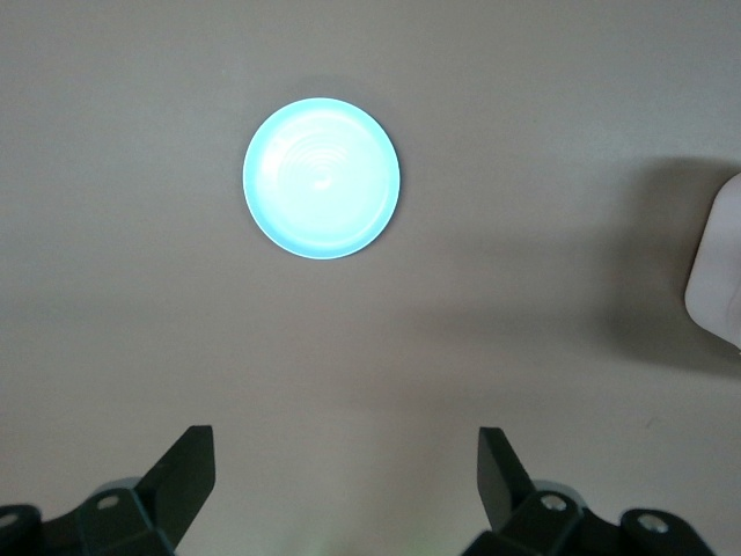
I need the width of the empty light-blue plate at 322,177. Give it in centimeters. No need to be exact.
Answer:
19
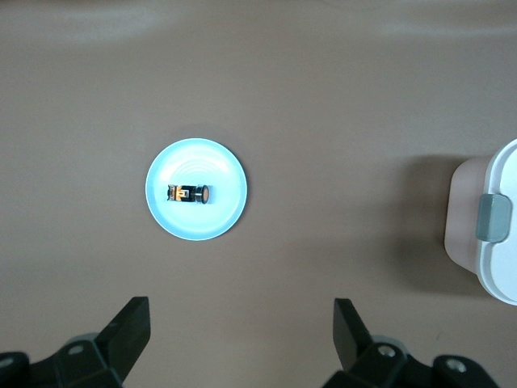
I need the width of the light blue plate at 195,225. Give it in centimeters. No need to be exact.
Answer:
19
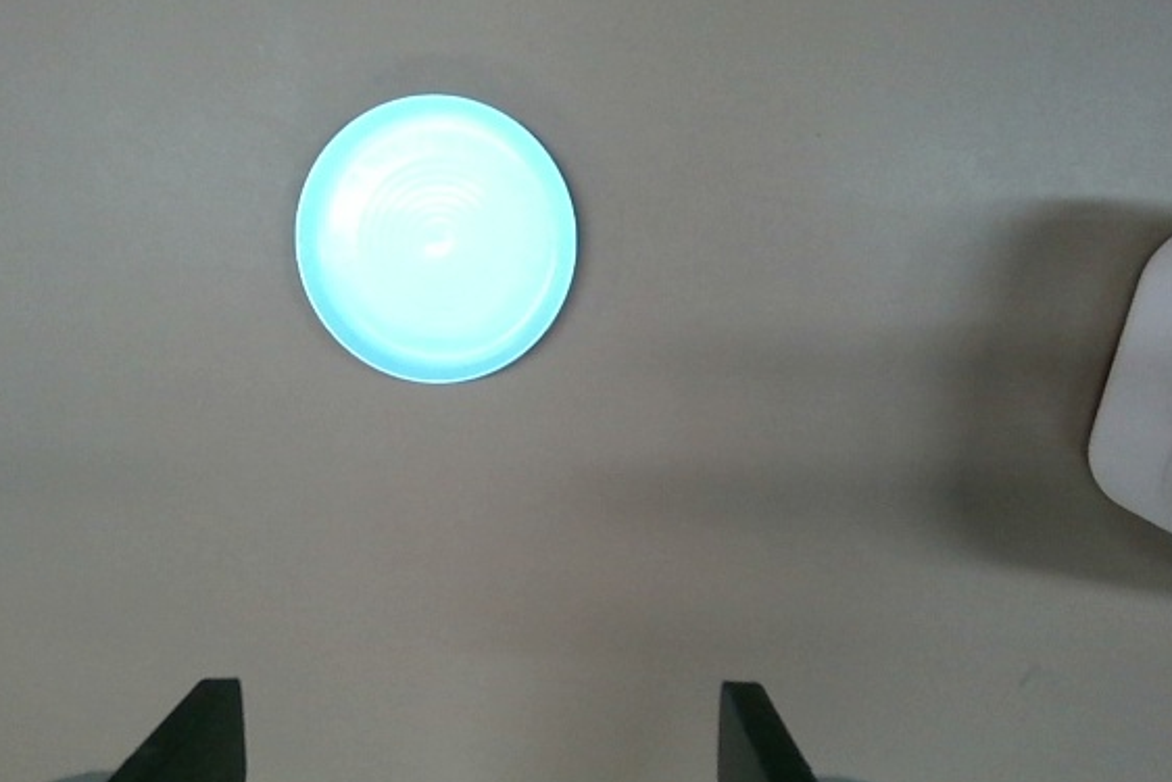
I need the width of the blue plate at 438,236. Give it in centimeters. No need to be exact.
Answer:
19
